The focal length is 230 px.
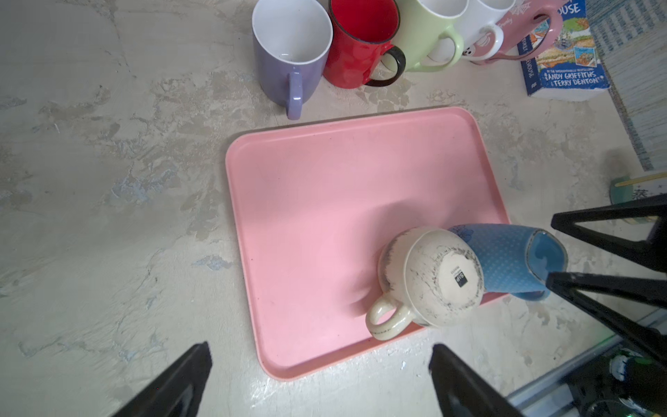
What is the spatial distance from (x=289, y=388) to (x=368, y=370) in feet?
0.309

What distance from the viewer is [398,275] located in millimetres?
241

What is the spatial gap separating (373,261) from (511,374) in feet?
0.786

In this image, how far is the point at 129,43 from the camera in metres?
0.297

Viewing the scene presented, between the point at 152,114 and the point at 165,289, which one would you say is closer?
the point at 165,289

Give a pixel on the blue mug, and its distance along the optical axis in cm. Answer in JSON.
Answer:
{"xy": [505, 256], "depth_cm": 24.0}

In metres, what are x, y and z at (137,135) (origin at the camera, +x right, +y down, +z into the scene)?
(-0.218, -0.074, 0.279)

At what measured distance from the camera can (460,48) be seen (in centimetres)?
28.7

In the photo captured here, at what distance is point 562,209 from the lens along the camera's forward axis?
38.8cm

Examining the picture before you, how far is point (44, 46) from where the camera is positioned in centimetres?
27.7

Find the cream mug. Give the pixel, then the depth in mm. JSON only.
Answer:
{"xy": [433, 278], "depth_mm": 220}

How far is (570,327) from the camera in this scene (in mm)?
348

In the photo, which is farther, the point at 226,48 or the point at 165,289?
the point at 226,48

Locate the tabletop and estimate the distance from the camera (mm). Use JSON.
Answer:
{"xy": [108, 181], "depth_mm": 263}

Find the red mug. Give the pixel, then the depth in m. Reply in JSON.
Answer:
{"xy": [357, 47], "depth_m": 0.270}

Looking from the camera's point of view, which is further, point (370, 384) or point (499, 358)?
point (499, 358)

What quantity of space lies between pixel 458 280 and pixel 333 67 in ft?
0.913

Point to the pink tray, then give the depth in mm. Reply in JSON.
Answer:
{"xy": [325, 188], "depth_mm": 309}

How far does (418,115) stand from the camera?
35.6cm

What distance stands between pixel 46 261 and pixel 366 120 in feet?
1.289

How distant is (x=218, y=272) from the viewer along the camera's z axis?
26.8cm

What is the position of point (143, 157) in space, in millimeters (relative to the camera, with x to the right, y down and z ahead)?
(-208, -48, 275)
